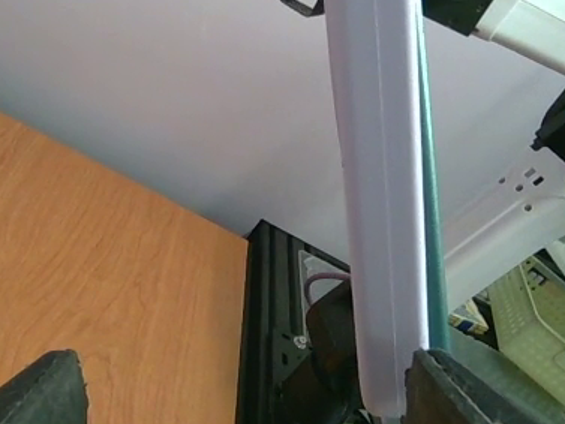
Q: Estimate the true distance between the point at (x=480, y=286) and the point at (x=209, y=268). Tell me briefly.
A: 12.6 inches or so.
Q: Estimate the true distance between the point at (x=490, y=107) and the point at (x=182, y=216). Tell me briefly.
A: 16.4 inches or so.
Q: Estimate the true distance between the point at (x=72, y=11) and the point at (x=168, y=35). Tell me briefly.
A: 4.7 inches or so.
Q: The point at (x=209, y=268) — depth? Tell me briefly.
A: Roughly 27.4 inches from the viewpoint.
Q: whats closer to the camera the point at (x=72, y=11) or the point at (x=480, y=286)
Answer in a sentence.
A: The point at (x=480, y=286) is closest.
